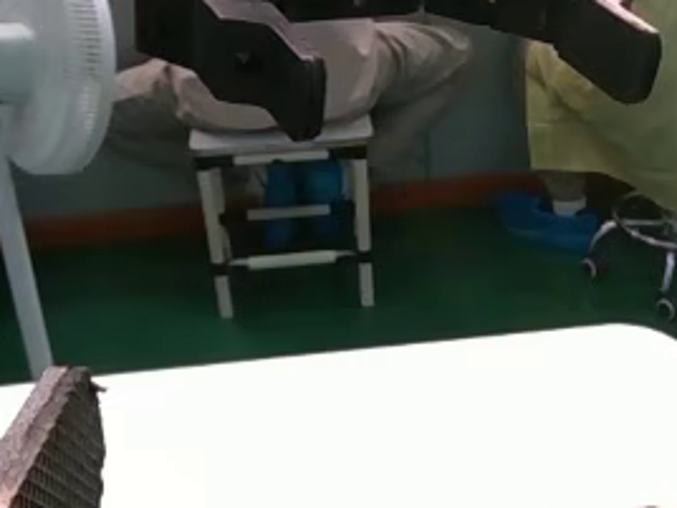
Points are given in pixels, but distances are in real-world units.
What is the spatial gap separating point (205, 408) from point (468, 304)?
1.79m

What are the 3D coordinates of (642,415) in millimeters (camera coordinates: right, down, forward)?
(205, 109, 725)

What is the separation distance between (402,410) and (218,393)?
129mm

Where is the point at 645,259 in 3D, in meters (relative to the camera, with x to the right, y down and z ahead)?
(0.748, 0.014, 2.649)

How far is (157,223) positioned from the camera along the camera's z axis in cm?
285.3

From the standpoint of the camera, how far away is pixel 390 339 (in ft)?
7.82

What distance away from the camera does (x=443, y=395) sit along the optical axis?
0.76 m

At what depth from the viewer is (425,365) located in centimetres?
78.6

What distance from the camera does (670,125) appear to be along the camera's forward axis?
2162 millimetres

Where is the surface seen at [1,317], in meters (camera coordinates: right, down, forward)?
(-0.756, 0.147, 2.519)

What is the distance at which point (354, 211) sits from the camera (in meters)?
2.46

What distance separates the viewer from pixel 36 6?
1.71 m

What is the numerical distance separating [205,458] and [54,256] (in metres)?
2.17

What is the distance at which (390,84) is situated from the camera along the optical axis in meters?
2.42

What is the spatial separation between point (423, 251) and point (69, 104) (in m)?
1.23

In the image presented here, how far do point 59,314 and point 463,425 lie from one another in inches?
76.71

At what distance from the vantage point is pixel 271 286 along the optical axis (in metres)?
2.60
